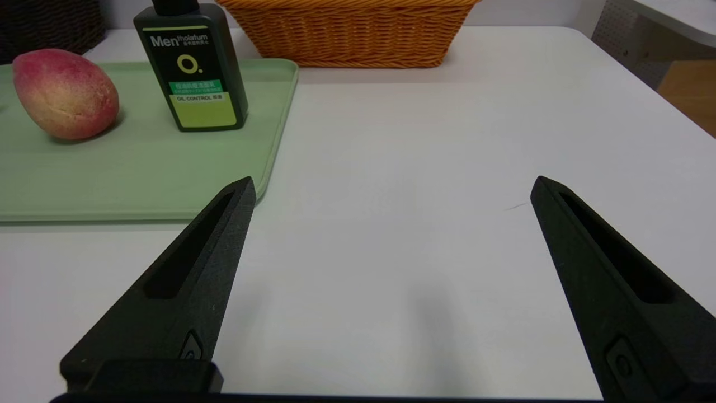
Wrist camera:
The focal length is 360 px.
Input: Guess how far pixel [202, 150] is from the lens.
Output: Depth: 32.1 centimetres.
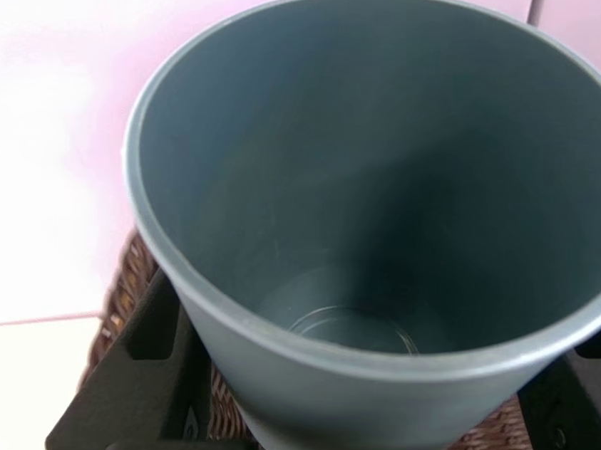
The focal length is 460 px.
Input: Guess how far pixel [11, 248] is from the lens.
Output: Depth: 27.2 centimetres.
